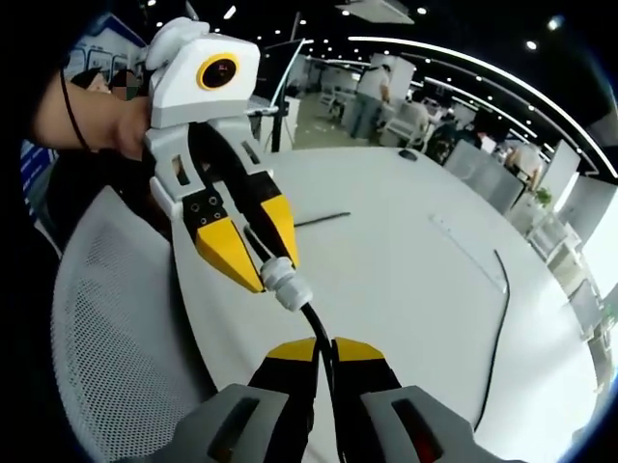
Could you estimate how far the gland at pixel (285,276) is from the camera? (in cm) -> 11.4
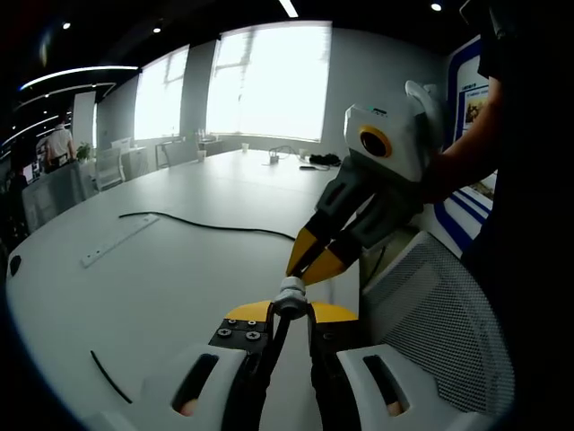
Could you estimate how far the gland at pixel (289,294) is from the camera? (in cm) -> 11.3
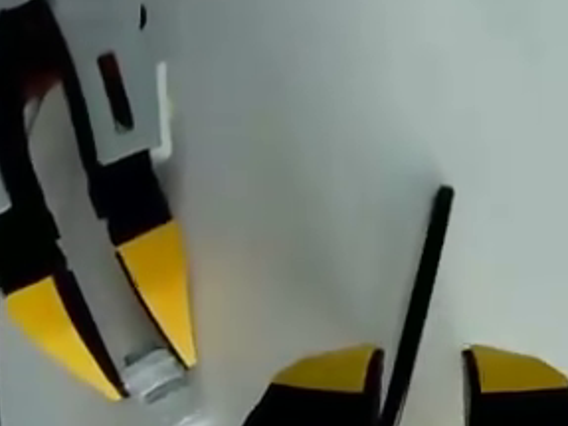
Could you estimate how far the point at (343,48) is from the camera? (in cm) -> 18.6
